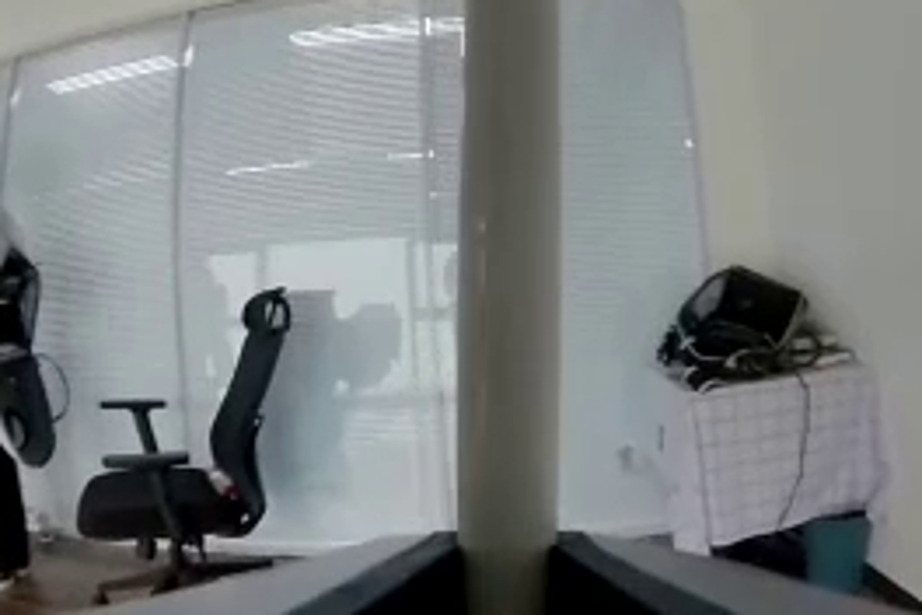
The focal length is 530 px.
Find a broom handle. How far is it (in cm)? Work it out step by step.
Pixel: (508, 274)
Edge pixels: (458, 340), (560, 339)
Apparent span = √((560 − 458)² + (340 − 339)²) = 102 px
True span ≈ 1.9 cm
Depth = focal length × true span / apparent span = 530 × 1.9 / 102 = 9.9 cm
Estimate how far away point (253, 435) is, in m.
1.60
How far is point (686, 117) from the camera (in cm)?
206.5
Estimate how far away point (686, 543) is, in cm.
138.6
